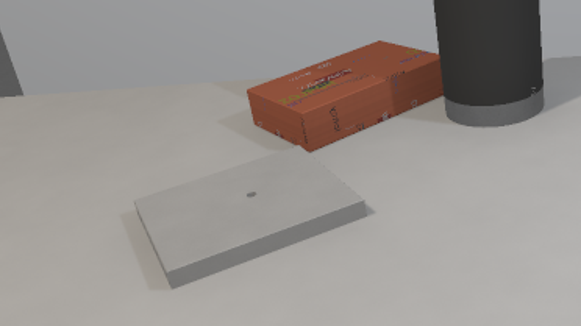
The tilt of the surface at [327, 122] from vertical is 0 degrees.
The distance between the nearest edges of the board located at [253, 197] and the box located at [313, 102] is 1 centimetre.
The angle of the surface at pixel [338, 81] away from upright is 90 degrees.
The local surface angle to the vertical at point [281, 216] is 90 degrees.
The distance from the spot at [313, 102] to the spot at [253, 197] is 10 centimetres.
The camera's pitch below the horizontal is 24 degrees.
